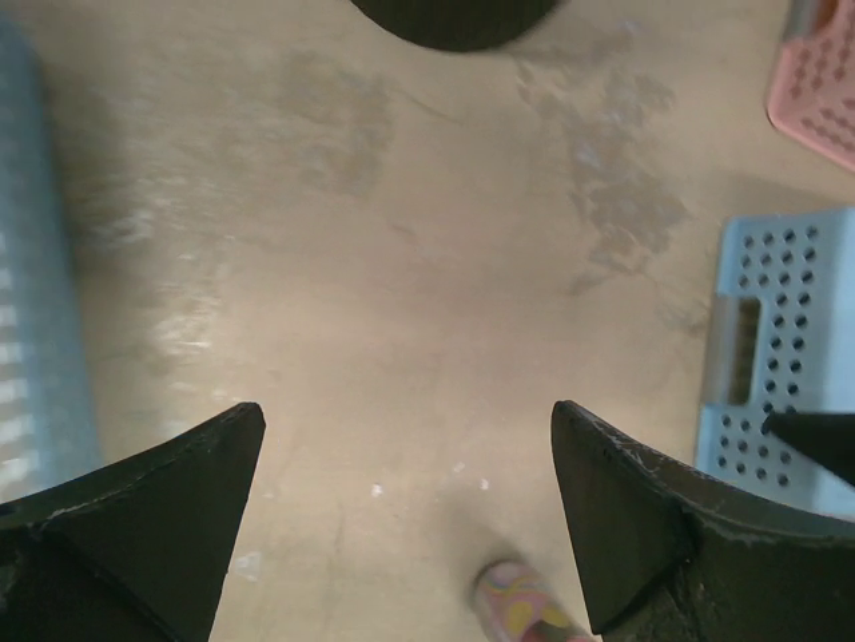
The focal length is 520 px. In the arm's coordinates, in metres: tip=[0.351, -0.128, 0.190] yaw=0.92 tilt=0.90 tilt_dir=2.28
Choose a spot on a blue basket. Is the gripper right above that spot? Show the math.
Blue basket: pixel (782, 331)
Spot straight below the gripper: (344, 378)
Error right in the picture ~ 0.289 m
Error up in the picture ~ 0.030 m
Picture right, in the arm's axes = (cos(yaw), sin(yaw)) = (cos(0.92), sin(0.92)) = (0.606, 0.796)
Picture up, in the arm's axes = (-sin(yaw), cos(yaw)) = (-0.796, 0.606)
Move = error right * picture right + error up * picture up = 0.289 * (0.606, 0.796) + 0.030 * (-0.796, 0.606) = (0.151, 0.248) m
Goal = tip + move = (0.351, -0.128) + (0.151, 0.248) = (0.502, 0.120) m
Length of the move = sqrt(0.151**2 + 0.248**2) = 0.290 m
Lined up (within 0.02 m)? 0.290 >= 0.02, so no
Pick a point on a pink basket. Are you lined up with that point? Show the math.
Pink basket: pixel (811, 96)
Spot straight below the gripper: (344, 378)
Error right in the picture ~ 0.334 m
Error up in the picture ~ 0.202 m
Picture right, in the arm's axes = (cos(yaw), sin(yaw)) = (cos(0.92), sin(0.92)) = (0.606, 0.796)
Picture up, in the arm's axes = (-sin(yaw), cos(yaw)) = (-0.796, 0.606)
Move = error right * picture right + error up * picture up = 0.334 * (0.606, 0.796) + 0.202 * (-0.796, 0.606) = (0.042, 0.388) m
Goal = tip + move = (0.351, -0.128) + (0.042, 0.388) = (0.393, 0.260) m
Length of the move = sqrt(0.042**2 + 0.388**2) = 0.390 m
Lined up (within 0.02 m)? 0.390 >= 0.02, so no
